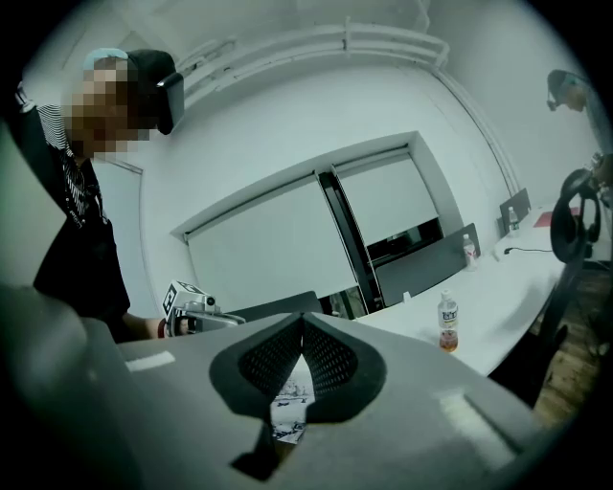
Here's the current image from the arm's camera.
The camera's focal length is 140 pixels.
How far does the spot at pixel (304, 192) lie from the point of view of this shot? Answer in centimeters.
I'd say 100.5 cm.
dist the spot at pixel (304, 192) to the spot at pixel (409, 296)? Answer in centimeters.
~94.0 cm
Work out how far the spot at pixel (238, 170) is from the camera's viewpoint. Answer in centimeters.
I'd say 92.3 cm.
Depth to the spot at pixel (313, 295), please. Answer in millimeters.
It's 776 mm away.
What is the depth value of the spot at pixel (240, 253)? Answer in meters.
Approximately 1.054 m.
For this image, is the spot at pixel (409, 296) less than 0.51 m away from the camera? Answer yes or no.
No
